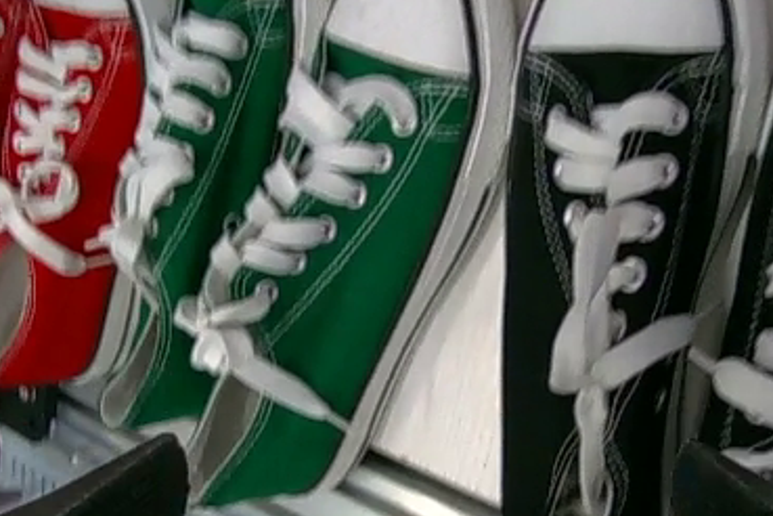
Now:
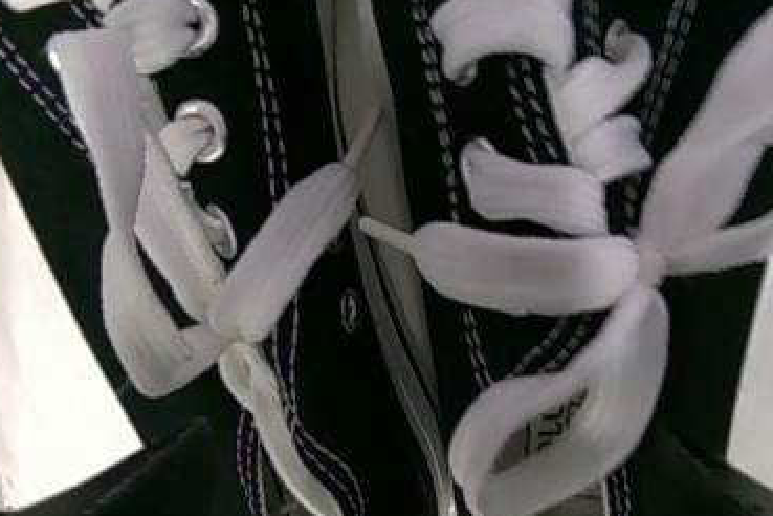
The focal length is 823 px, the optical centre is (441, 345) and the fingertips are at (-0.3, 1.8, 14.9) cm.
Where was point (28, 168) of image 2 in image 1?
[520, 258]
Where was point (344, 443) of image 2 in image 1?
[628, 464]
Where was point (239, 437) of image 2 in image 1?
[567, 443]
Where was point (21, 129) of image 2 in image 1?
[528, 239]
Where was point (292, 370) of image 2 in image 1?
[619, 411]
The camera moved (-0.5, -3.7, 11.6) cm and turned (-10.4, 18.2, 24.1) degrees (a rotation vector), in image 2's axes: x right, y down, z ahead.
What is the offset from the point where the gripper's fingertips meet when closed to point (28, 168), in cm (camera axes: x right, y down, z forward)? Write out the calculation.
Match in image 1: (520, 258)
Lens distortion: small
Without the rotation = (520, 258) rotated by (10.4, -18.2, -24.1) degrees = (181, 131)
Shift in x = 181 - 28 = 153 px
Pixels from centre = 181 - 441 = -260 px
Depth = (focal length * move right - pixels from centre * move ahead) / shift = (823 * (-0.5) - (-260) * 11.6) / 153 = (-411.5 - (-3016)) / 153 = 2604.5 / 153 = 17.0 cm
Right of the camera = (x - centre x) * depth / focal length = (28 - 441) * 17.0 / 823 = -8.5 cm
Down from the camera = (y - centre y) * depth / focal length = (168 - 345) * 17.0 / 823 = -3.7 cm
Offset = (right, down, depth) - fingertips = (-8.5, -3.7, 17.0) - (-0.3, 1.8, 14.9) = (-8.2, -5.5, 2.1) cm
Between the fingers? no
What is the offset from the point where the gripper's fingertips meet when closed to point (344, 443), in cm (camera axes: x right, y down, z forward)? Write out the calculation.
Match in image 1: (628, 464)
Lens distortion: small
Without the rotation = (628, 464) rotated by (10.4, -18.2, -24.1) degrees = (370, 285)
Shift in y = 285 - 443 = -158 px
Pixels from centre = 285 - 345 = -60 px
Depth = (focal length * move down - pixels from centre * move ahead) / shift = (823 * (-3.7) - (-60) * 11.6) / (-158) = (-3045.1 - (-696)) / (-158) = -2349.1 / (-158) = 14.9 cm
Right of the camera = (x - centre x) * depth / focal length = (344 - 441) * 14.9 / 823 = -1.8 cm
Down from the camera = (y - centre y) * depth / focal length = (443 - 345) * 14.9 / 823 = 1.8 cm
Offset = (right, down, depth) - fingertips = (-1.8, 1.8, 14.9) - (-0.3, 1.8, 14.9) = (-1.5, 0.0, 0.0) cm
Between the fingers? yes
